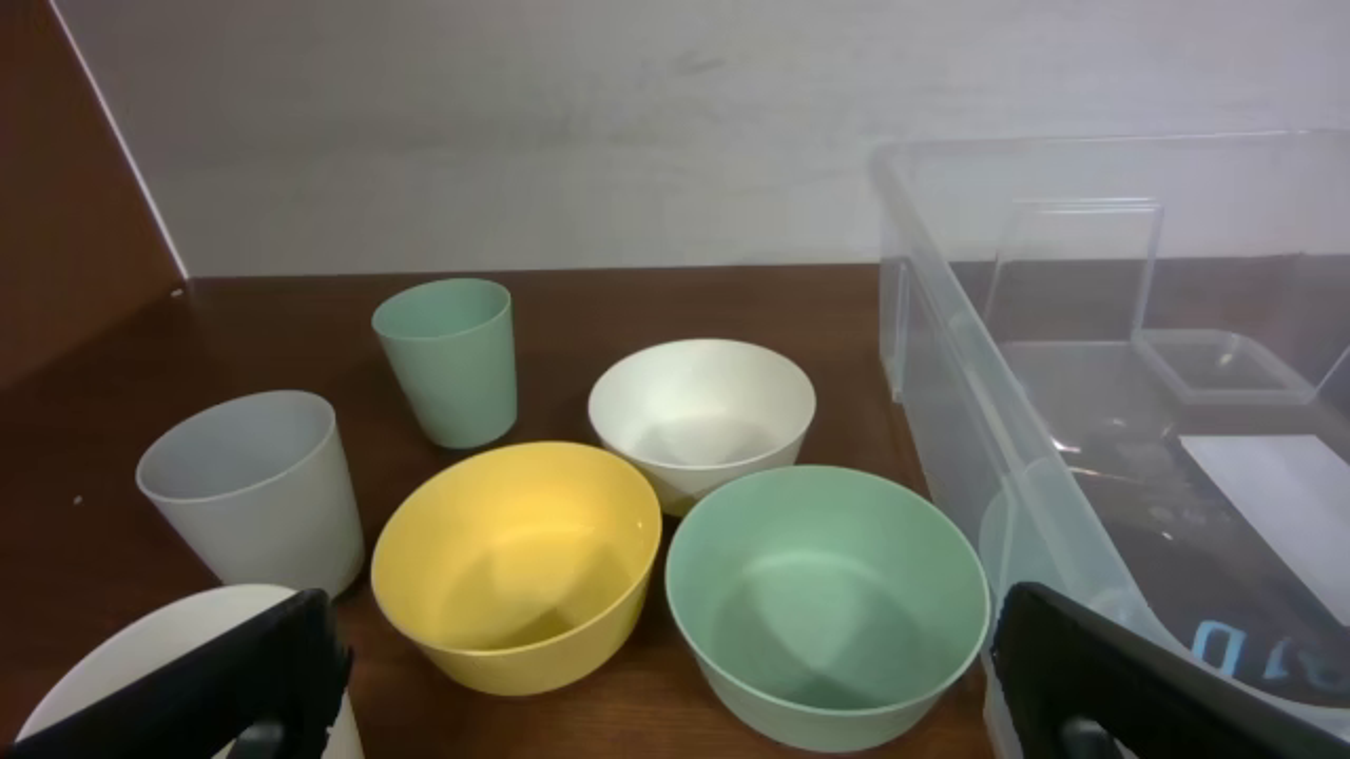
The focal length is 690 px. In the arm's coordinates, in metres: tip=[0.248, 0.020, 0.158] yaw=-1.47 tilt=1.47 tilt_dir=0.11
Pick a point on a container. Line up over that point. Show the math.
Container: at (827, 591)
Going straight down, the gripper lands: below the picture
Offset right in the picture ≈ 0.058 m
Offset up in the picture ≈ 0.147 m
Picture right, in the arm's axes = (cos(yaw), sin(yaw)) = (cos(-1.47), sin(-1.47)) = (0.101, -0.995)
Picture up, in the arm's axes = (-sin(yaw), cos(yaw)) = (0.995, 0.101)
Move = offset right × picture right + offset up × picture up = 0.058 × (0.101, -0.995) + 0.147 × (0.995, 0.101) = (0.152, -0.043) m
New position = tip + move = (0.248, 0.020) + (0.152, -0.043) = (0.400, -0.023) m
Length of the move = √(0.152² + (-0.043)²) = 0.158 m
Lined up already (within 0.02 m)? 0.158 ≥ 0.02, so no
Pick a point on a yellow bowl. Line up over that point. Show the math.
Yellow bowl: at (517, 540)
Going straight down, the gripper lands: below the picture
Offset right in the picture ≈ -0.082 m
Offset up in the picture ≈ 0.165 m
Picture right, in the arm's axes = (cos(yaw), sin(yaw)) = (cos(-1.47), sin(-1.47)) = (0.101, -0.995)
Picture up, in the arm's axes = (-sin(yaw), cos(yaw)) = (0.995, 0.101)
Move = offset right × picture right + offset up × picture up = -0.082 × (0.101, -0.995) + 0.165 × (0.995, 0.101) = (0.156, 0.098) m
New position = tip + move = (0.248, 0.020) + (0.156, 0.098) = (0.404, 0.118) m
Length of the move = √(0.156² + 0.098²) = 0.184 m
Lined up already (within 0.02 m)? 0.184 ≥ 0.02, so no
